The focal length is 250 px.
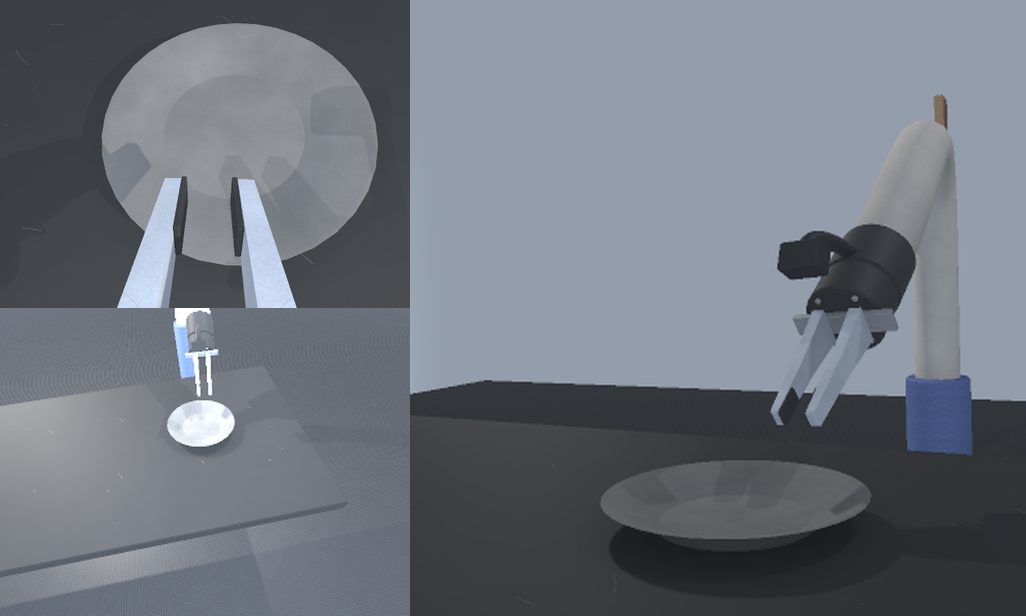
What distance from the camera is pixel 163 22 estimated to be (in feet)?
0.786

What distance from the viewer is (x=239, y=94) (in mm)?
196

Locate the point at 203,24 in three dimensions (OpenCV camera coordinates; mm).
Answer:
(-1, -122, 235)

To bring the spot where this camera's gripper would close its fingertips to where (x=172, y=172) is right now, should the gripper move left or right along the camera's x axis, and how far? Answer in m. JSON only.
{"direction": "left", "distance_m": 0.024}

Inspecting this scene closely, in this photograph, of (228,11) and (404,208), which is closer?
(404,208)

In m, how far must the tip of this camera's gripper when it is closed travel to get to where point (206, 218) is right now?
0.050

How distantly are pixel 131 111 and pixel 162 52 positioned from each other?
5.6 centimetres

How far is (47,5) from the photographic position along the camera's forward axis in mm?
263

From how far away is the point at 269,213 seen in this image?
0.152 m

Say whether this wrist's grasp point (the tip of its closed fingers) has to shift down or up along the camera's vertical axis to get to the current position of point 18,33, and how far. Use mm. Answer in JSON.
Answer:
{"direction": "up", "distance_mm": 136}

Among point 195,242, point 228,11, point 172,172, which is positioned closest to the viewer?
point 195,242

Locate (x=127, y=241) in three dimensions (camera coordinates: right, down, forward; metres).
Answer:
(-0.050, 0.057, 0.161)

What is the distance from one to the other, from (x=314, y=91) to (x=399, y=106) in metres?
0.066

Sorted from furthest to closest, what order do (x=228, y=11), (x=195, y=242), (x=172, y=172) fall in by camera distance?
(x=228, y=11), (x=172, y=172), (x=195, y=242)

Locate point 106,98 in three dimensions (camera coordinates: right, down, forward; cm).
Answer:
(-8.2, -4.7, 20.9)

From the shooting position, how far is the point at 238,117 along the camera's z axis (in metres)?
0.188

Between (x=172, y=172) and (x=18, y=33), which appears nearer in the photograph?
(x=172, y=172)

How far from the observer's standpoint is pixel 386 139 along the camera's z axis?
0.177 meters

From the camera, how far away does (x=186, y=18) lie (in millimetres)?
240

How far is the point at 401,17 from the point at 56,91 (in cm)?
31.1

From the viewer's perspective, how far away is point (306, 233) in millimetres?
139

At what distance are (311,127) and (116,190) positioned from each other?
5.50 inches

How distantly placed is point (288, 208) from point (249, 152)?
4.7 cm

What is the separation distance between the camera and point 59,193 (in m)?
0.178

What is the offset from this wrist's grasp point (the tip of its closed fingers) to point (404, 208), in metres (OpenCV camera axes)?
(0.125, 0.019, 0.049)

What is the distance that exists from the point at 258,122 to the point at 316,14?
13.2 cm

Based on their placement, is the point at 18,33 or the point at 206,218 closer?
the point at 206,218
